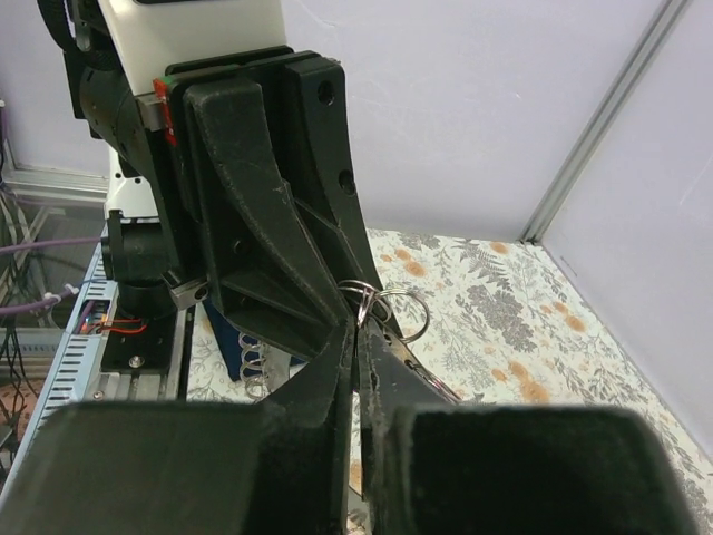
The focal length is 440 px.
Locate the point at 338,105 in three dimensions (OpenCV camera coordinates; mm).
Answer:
(-8, -59, 155)

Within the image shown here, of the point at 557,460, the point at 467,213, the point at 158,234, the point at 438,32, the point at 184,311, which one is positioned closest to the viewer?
the point at 557,460

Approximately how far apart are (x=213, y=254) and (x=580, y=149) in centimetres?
90.3

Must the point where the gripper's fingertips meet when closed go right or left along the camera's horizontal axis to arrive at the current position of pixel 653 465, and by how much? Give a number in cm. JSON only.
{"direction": "right", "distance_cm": 2.2}

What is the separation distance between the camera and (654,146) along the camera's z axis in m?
0.749

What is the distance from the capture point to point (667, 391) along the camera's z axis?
0.693m

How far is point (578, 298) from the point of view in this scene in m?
0.846

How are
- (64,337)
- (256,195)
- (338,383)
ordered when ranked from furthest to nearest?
(64,337)
(256,195)
(338,383)

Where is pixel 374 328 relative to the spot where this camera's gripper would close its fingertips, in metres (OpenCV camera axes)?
(0.005, -0.002, -0.018)

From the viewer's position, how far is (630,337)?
770 millimetres

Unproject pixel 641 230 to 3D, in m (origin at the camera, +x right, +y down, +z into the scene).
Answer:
(0.497, -0.075, 0.765)

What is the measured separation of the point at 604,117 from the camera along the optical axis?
0.829m

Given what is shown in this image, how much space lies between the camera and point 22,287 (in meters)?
0.572

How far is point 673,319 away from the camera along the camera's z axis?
2.297ft

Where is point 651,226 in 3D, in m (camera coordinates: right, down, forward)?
(0.503, -0.079, 0.747)

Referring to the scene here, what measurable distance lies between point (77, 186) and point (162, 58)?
0.693m

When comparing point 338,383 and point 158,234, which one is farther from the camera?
point 158,234

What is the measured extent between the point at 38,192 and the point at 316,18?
51.2 cm

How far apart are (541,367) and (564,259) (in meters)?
0.354

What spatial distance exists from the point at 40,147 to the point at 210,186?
2.402 ft

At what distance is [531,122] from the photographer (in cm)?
82.9

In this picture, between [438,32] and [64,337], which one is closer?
[64,337]

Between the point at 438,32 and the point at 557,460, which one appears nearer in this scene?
the point at 557,460

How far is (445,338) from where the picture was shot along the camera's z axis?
66.0 centimetres

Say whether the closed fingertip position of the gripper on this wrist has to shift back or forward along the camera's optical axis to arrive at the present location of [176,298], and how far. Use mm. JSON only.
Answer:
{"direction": "forward", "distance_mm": 31}

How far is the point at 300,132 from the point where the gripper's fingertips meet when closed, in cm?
7.1

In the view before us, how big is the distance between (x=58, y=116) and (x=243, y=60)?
0.689 metres
